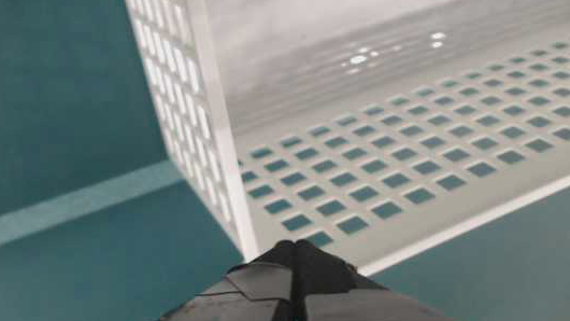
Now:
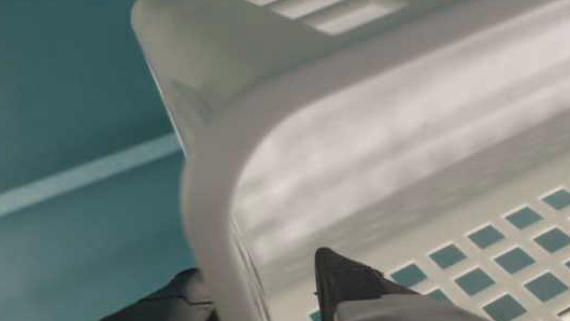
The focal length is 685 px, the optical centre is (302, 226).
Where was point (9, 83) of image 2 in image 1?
[60, 41]
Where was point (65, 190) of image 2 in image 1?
[120, 199]
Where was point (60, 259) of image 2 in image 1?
[103, 294]
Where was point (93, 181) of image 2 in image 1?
[158, 188]
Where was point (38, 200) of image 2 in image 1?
[82, 213]
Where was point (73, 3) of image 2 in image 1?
out of view
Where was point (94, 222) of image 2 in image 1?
[153, 244]
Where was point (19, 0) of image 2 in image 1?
out of view
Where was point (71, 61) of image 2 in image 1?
hidden
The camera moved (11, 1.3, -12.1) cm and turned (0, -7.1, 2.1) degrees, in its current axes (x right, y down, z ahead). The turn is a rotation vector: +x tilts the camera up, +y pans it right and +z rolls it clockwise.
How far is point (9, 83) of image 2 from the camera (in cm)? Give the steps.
Same point in image 1: (60, 41)
Lens distortion: small
With the camera's turn undone = (60, 41) rotated by (0, 7.1, -2.1) degrees = (146, 55)
Parallax in x = 146 − 9 = 137 px
Pixels from centre = 146 − 302 = -156 px
Depth = (focal length × move right − pixels from centre × move ahead) ÷ parallax = (685 × 11 − (-156) × (-12.1)) ÷ 137 = (7535 − 1887.6) ÷ 137 = 5647.4 ÷ 137 = 41.2 cm
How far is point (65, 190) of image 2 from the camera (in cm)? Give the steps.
Same point in image 1: (120, 199)
Lens distortion: small
With the camera's turn undone = (120, 199) rotated by (0, 7.1, -2.1) degrees = (208, 205)
Parallax in x = 208 − 65 = 143 px
Pixels from centre = 208 − 302 = -94 px
Depth = (focal length × move right − pixels from centre × move ahead) ÷ parallax = (685 × 11 − (-94) × (-12.1)) ÷ 143 = (7535 − 1137.4) ÷ 143 = 6397.6 ÷ 143 = 44.7 cm
